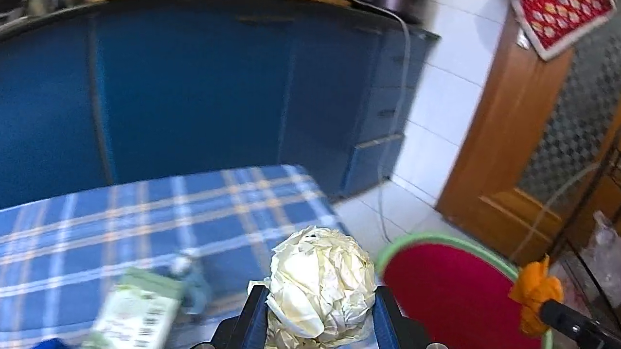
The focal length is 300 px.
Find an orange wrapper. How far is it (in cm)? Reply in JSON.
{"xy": [533, 289], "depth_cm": 20.0}
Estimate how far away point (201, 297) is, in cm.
21.7
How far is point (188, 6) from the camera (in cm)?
41.0
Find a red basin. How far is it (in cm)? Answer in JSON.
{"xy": [457, 306], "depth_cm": 43.0}
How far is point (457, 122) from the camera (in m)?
1.185
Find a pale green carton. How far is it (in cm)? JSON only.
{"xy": [134, 319], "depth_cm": 17.5}
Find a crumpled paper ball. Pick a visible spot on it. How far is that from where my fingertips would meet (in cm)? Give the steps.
Where the fingertips would meet: at (323, 293), depth ≈ 13.1 cm
Crumpled paper ball: at (321, 294), depth ≈ 10.7 cm
Ahead = object depth − fingertip depth = 10.7 − 13.1 = -2.4 cm
Right of the fingertips ≈ -0.1 cm
Down from the fingertips ≈ -0.6 cm
Straight-line distance = √(ahead² + right² + down²) = √((-2.4)² + (-0.1)² + (-0.6)²) = 2.5 cm
